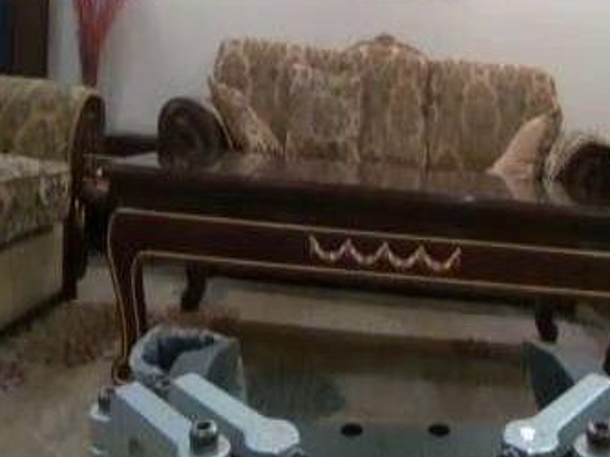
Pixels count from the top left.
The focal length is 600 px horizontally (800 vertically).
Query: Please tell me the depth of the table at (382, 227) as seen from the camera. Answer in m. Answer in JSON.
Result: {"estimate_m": 1.75}
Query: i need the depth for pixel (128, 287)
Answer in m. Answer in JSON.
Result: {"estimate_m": 1.82}
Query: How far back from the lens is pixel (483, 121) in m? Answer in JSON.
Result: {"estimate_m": 3.33}
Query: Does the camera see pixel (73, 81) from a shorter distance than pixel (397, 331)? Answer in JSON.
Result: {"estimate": false}
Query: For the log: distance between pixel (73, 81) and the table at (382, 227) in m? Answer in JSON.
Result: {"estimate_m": 2.74}
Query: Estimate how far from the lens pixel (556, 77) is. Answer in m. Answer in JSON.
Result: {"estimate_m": 3.59}
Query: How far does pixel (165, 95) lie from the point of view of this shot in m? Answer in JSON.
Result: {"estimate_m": 3.75}
